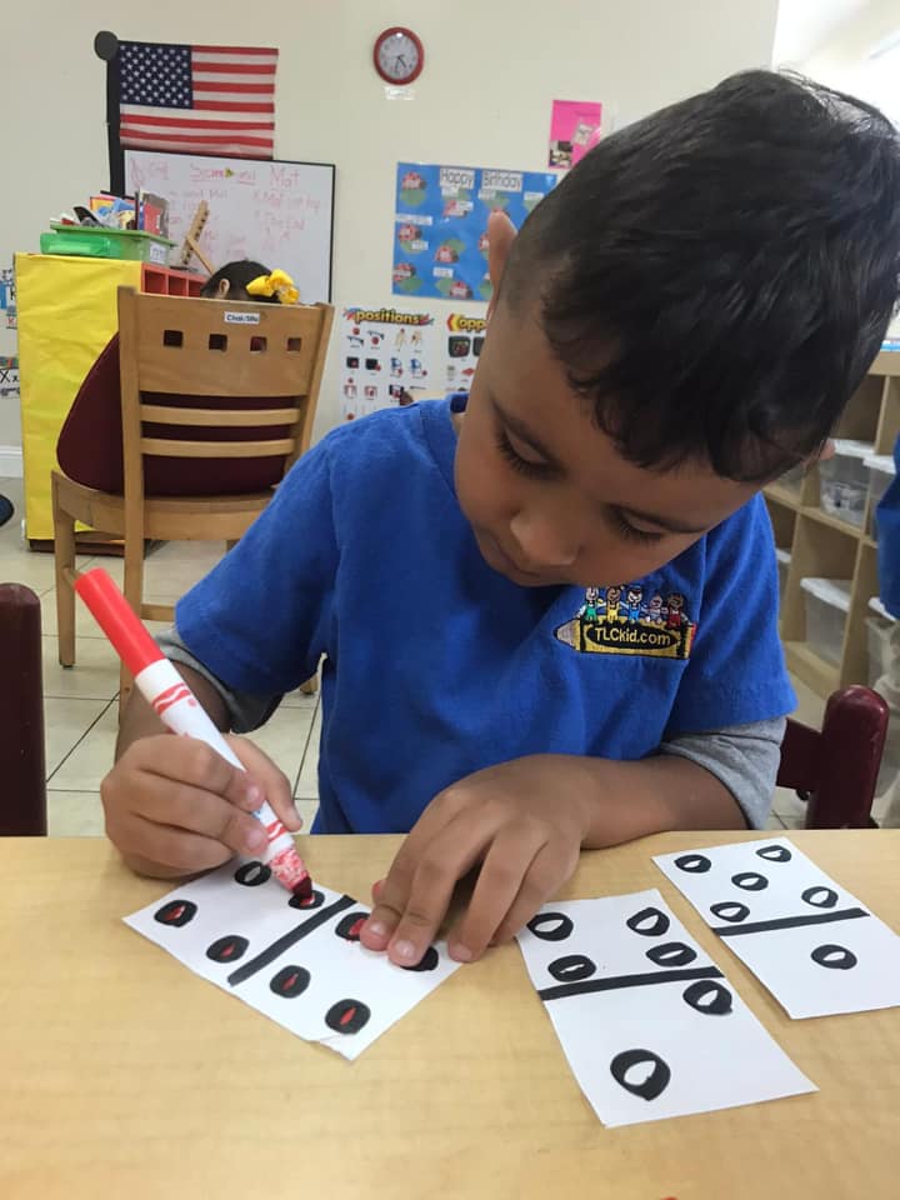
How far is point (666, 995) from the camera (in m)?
0.409
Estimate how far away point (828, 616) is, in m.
2.631
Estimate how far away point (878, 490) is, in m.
2.269
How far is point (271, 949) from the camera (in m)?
0.436
